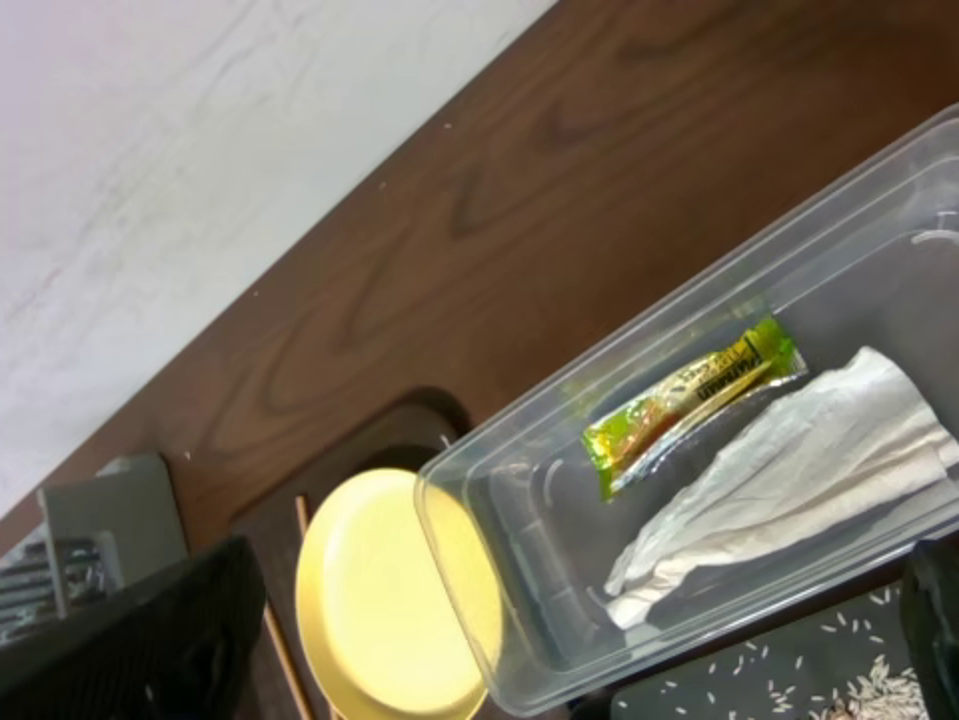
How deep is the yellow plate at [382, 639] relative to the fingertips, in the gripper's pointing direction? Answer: ~27.2 cm.
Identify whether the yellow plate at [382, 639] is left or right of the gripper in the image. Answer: Left.
